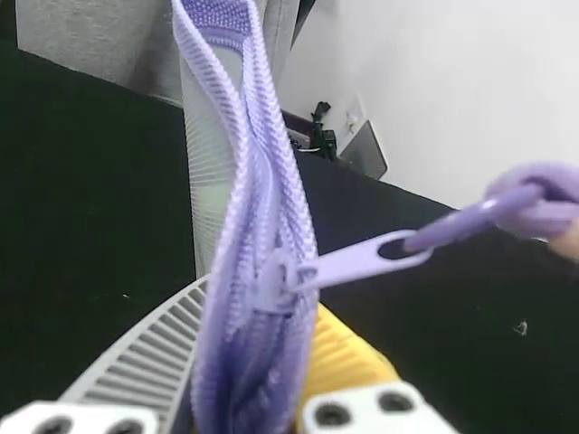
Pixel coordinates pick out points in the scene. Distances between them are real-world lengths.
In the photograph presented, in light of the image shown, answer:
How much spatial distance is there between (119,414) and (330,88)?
143.9cm

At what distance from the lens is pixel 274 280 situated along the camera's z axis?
0.305 feet

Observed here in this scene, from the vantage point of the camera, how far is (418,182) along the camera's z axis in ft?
3.468

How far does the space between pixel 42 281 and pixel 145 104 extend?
0.197 meters

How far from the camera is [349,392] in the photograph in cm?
7.7

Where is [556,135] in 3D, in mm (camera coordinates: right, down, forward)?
(483, -150, 739)

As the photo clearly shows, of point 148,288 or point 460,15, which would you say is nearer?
point 148,288

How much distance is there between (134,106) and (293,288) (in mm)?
321

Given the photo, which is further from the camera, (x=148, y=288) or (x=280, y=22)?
(x=280, y=22)

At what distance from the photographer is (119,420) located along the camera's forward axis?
6.9cm

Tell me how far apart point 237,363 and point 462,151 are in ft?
3.114

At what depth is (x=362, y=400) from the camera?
7.5 cm

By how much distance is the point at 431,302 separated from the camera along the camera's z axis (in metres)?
0.345

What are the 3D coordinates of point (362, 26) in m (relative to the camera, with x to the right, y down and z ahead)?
(0.224, -0.586, 1.255)

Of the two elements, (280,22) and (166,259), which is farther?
(280,22)

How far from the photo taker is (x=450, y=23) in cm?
99.5

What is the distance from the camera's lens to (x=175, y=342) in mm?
94
